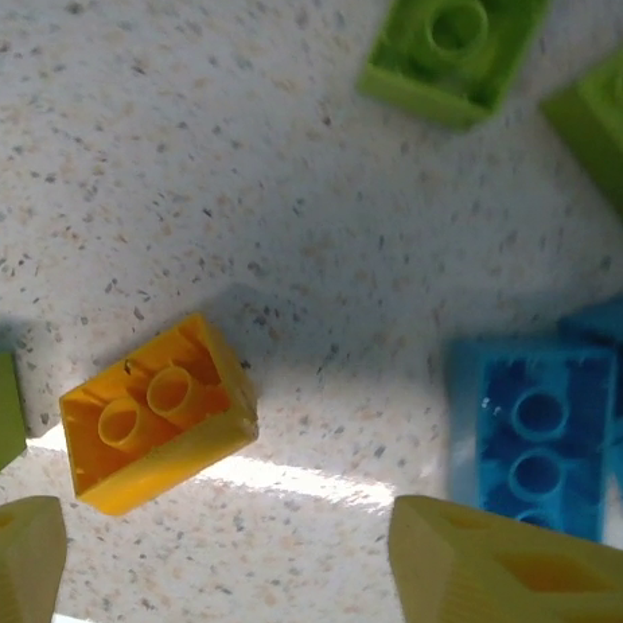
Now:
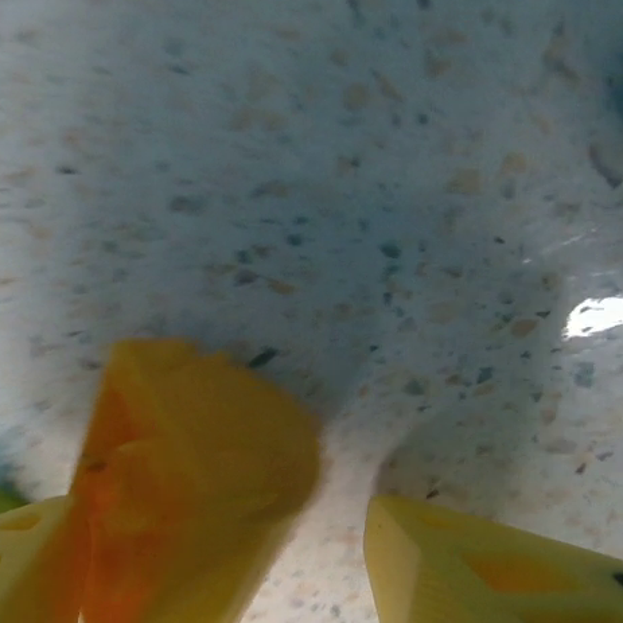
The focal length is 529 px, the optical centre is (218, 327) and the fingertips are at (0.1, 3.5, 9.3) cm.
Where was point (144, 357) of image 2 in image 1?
[201, 328]
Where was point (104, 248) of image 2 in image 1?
[198, 261]
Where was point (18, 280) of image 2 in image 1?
[130, 244]
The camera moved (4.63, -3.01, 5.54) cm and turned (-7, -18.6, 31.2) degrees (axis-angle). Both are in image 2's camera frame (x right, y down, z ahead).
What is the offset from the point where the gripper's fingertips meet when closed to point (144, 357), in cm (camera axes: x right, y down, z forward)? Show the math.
Match in image 1: (201, 328)
Lens distortion: small
Without the rotation = (201, 328) rotated by (7, 18.6, -31.2) degrees = (354, 226)
Shift in x = 354 - 144 = 210 px
Pixels from centre = 354 - 218 = 136 px
Depth = (focal length * move right - pixels from centre * move ahead) / shift = (529 * 4.63 - 136 * 5.54) / 210 = (2449.27 - 753.44) / 210 = 1695.83 / 210 = 8.1 cm
Right of the camera = (x - centre x) * depth / focal length = (144 - 218) * 8.1 / 529 = -1.1 cm
Down from the camera = (y - centre y) * depth / focal length = (357 - 327) * 8.1 / 529 = 0.5 cm
Offset = (right, down, depth) - fingertips = (-1.1, 0.5, 8.1) - (0.1, 3.5, 9.3) = (-1.2, -3.0, -1.2) cm
Would the fingertips close on that exact spot? no
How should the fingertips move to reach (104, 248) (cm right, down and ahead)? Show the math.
Match in image 1: (198, 261)
Lens distortion: small
Without the rotation = (198, 261) rotated by (7, 18.6, -31.2) degrees = (315, 167)
Shift in x = 315 - 104 = 211 px
Pixels from centre = 315 - 218 = 97 px
Depth = (focal length * move right - pixels from centre * move ahead) / shift = (529 * 4.63 - 97 * 5.54) / 211 = (2449.27 - 537.38) / 211 = 1911.89 / 211 = 9.1 cm
Right of the camera = (x - centre x) * depth / focal length = (104 - 218) * 9.1 / 529 = -2.0 cm
Down from the camera = (y - centre y) * depth / focal length = (248 - 327) * 9.1 / 529 = -1.4 cm
Offset = (right, down, depth) - fingertips = (-2.0, -1.4, 9.1) - (0.1, 3.5, 9.3) = (-2.1, -4.9, -0.2) cm
Would the fingertips close on that exact spot? no
